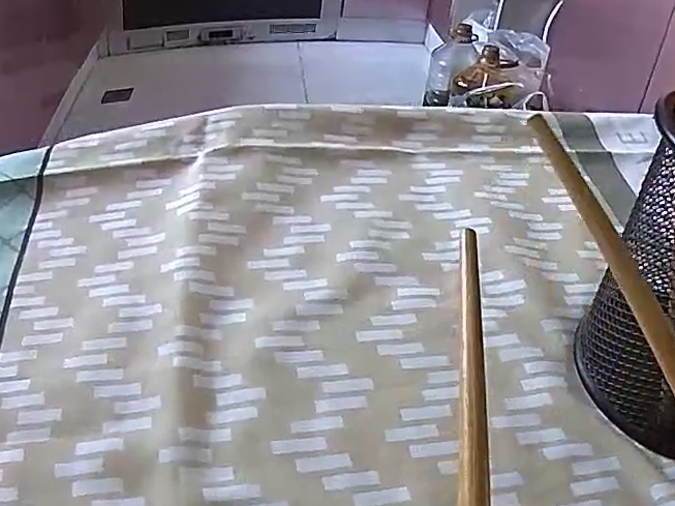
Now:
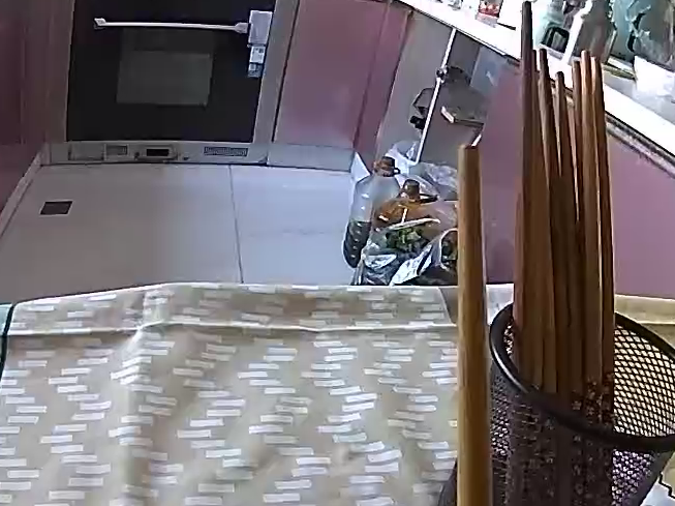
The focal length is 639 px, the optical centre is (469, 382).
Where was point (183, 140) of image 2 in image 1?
[248, 19]
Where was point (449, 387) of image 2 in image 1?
[572, 215]
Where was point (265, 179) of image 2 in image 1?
[335, 53]
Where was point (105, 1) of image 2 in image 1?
out of view
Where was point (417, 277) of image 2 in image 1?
hidden
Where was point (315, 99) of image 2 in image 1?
out of view
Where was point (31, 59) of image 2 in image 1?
out of view
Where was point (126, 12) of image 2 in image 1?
out of view
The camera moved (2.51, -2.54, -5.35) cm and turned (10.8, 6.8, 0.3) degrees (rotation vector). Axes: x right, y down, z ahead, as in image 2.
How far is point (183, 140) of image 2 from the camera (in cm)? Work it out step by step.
In image 1: (248, 19)
Lens distortion: too large to triangulate
Depth ≈ 214.8 cm
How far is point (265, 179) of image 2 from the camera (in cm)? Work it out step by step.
In image 1: (335, 53)
Lens distortion: too large to triangulate
Depth ≈ 225.8 cm
